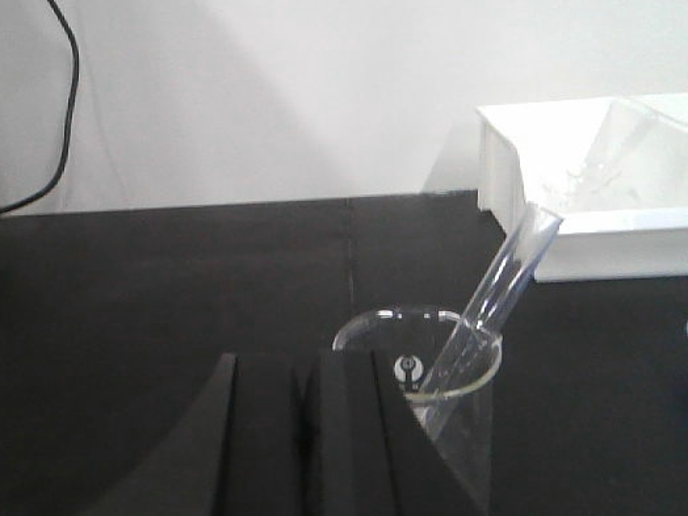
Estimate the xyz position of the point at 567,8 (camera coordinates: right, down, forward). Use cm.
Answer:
(24.7, -27.6, 72.2)

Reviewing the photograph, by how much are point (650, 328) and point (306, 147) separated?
441mm

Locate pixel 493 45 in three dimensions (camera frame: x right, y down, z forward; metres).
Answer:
(0.169, -0.242, 0.738)

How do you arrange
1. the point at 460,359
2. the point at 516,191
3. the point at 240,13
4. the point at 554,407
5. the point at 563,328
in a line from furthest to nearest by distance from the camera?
the point at 240,13 > the point at 516,191 > the point at 563,328 > the point at 554,407 > the point at 460,359

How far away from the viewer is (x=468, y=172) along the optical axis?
2.620 ft

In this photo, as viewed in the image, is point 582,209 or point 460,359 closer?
point 460,359

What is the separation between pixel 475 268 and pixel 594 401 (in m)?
0.20

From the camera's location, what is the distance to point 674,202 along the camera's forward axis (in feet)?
1.85

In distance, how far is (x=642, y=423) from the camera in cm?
39.4

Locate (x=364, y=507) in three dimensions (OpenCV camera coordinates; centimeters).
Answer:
(0.2, 2.8, 7.5)

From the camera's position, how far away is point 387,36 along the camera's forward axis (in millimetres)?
735

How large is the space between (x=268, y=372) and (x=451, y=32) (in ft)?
2.29

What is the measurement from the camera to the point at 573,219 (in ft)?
1.71

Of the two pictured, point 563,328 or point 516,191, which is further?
point 516,191

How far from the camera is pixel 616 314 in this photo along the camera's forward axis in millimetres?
508

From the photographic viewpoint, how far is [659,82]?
75.3 centimetres

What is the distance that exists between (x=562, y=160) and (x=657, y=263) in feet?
0.66

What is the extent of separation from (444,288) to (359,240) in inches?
5.38

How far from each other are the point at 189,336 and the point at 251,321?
2.02 inches

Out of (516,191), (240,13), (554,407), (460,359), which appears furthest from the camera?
(240,13)

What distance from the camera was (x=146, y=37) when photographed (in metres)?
0.73

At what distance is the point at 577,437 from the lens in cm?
38.6

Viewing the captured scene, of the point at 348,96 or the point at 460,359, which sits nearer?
the point at 460,359
